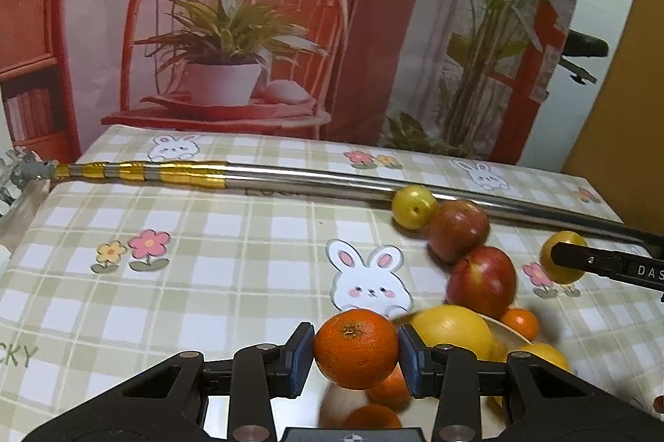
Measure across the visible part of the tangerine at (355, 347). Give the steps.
True span: about 3.3 cm
Edges: (355, 309), (355, 389)
Span in pixels = 389 - 309 = 80 px
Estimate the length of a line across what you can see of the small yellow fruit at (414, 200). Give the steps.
True span: about 4.8 cm
Edges: (401, 226), (423, 186)
Span in pixels = sqrt((423 - 401)^2 + (226 - 186)^2) = 46 px
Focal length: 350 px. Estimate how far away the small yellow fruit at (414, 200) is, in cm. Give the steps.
Distance from the camera = focal length * true span / span in pixels = 350 * 4.8 / 46 = 36.5 cm
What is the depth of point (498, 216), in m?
0.42
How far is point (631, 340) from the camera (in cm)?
31.2
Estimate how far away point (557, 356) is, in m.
0.21
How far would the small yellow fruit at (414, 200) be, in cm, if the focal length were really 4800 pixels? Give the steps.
Distance from the camera = focal length * true span / span in pixels = 4800 * 4.8 / 46 = 500.9 cm
